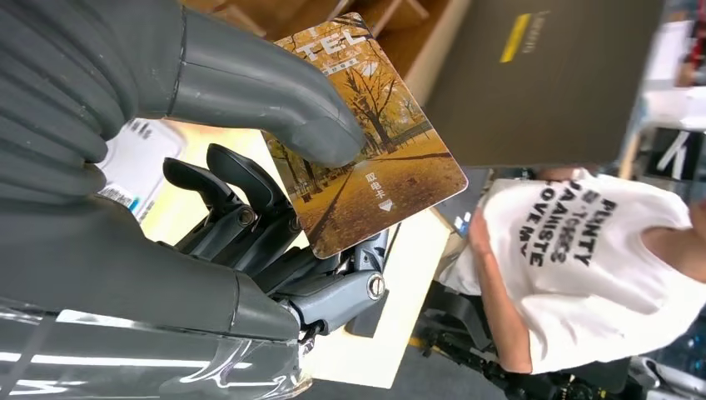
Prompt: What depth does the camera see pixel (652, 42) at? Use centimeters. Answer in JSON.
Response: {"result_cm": 25.5}

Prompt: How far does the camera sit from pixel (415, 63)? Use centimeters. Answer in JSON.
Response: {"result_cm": 21.4}

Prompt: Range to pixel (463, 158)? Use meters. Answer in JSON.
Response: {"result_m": 0.341}

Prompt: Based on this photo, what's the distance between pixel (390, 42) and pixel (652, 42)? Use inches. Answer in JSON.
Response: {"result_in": 7.5}

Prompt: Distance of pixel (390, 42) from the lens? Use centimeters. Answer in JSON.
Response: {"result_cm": 24.0}

